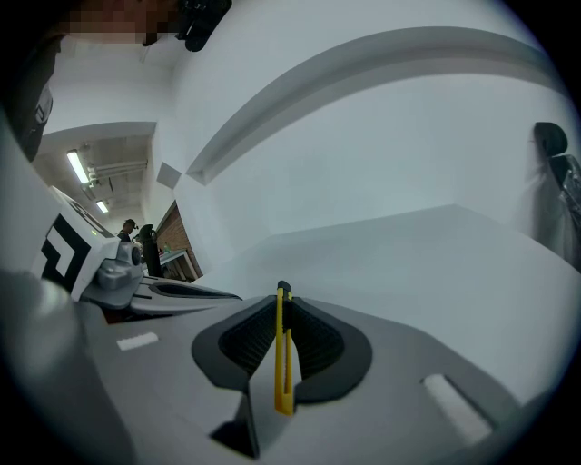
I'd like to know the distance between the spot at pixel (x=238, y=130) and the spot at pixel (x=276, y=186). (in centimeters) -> 45.4 cm
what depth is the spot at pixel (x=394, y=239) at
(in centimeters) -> 33.1 cm
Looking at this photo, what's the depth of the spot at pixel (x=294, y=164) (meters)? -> 0.658 m
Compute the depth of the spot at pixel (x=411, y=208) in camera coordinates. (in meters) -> 0.459 m
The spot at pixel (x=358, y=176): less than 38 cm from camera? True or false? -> false
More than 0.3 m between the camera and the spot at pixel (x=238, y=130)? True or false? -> true
